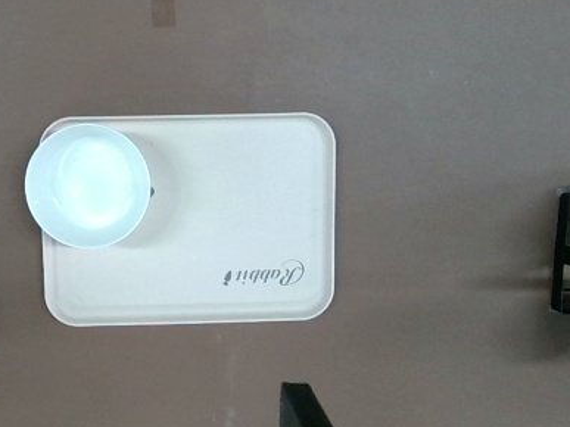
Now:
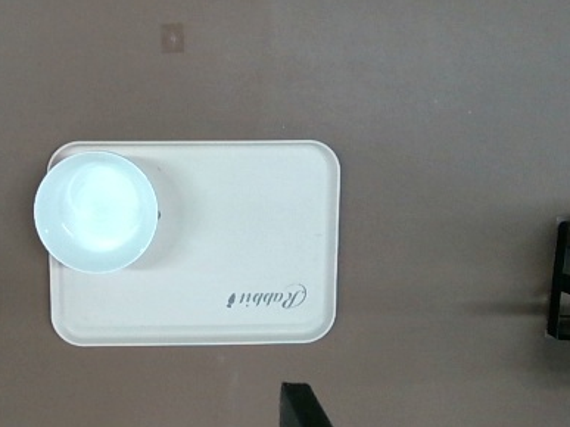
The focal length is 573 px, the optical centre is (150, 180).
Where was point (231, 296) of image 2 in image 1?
[228, 274]
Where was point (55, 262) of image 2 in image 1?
[47, 239]
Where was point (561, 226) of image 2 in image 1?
[563, 197]
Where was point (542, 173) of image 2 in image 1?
[541, 143]
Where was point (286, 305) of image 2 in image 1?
[283, 282]
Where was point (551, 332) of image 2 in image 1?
[555, 306]
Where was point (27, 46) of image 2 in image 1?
[17, 22]
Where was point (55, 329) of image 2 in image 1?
[49, 309]
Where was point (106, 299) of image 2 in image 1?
[101, 278]
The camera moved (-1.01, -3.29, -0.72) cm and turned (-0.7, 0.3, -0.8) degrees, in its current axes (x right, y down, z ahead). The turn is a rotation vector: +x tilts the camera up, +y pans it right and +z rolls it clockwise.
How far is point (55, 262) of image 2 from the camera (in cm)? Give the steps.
In image 1: (47, 239)
Lens distortion: small
Corrected for the turn = (47, 239) rotated by (0.7, -0.3, 0.8) degrees = (43, 231)
Parallax in y = 231 - 262 = -31 px
Pixels from centre = 231 - 180 = 51 px
Depth = (focal length · move down - pixels from centre · move ahead) / parallax = (573 · (-3.29) - 51 · (-0.72)) / (-31) = (-1885.17 - (-36.72)) / (-31) = -1848.45 / (-31) = 59.6 cm
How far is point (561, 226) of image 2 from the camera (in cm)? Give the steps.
In image 1: (563, 197)
Lens distortion: too large to triangulate
Estimated depth ≈ 61.6 cm
